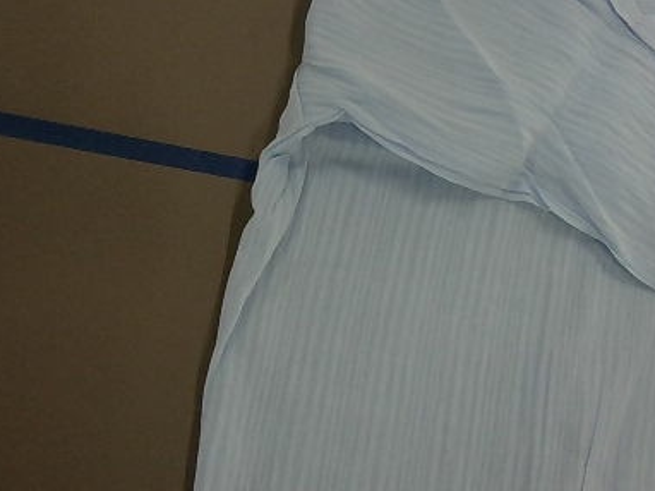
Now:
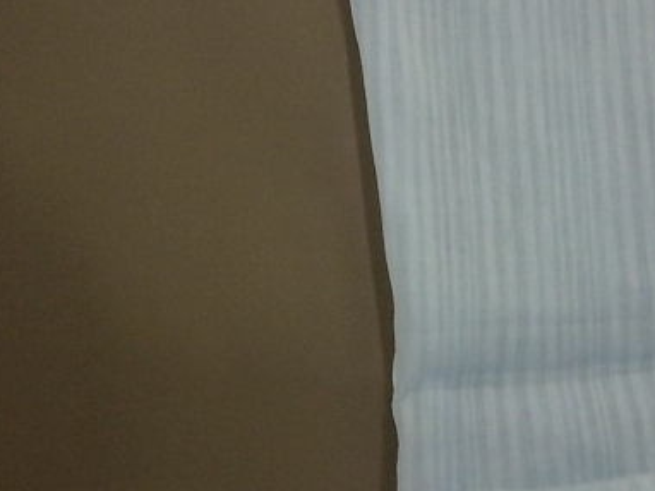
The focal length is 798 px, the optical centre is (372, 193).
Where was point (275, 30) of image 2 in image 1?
[147, 402]
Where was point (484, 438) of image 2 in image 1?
out of view
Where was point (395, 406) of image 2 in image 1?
out of view
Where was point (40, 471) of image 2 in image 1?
out of view
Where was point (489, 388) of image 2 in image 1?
out of view
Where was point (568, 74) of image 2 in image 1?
[336, 474]
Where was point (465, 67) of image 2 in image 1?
[269, 456]
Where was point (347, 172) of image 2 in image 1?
out of view
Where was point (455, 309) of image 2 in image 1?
out of view
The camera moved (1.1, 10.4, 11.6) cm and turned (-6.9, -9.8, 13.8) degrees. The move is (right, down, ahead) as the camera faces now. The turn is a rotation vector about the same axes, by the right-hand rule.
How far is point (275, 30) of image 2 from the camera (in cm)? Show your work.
In image 1: (147, 402)
Lens distortion: small
Without the rotation = (147, 402) rotated by (6.9, 9.8, -13.8) degrees = (333, 327)
Parallax in y = 327 − 30 = 297 px
Pixels from centre = 327 − 193 = 134 px
Depth = (focal length × move down − pixels from centre × move ahead) / parallax = (798 × 10.4 − 134 × 11.6) / 297 = (8299.2 − 1554.4) / 297 = 6744.8 / 297 = 22.7 cm
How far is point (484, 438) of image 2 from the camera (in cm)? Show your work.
In image 1: out of view, so can't triangulate
Depth ≈ 20.9 cm
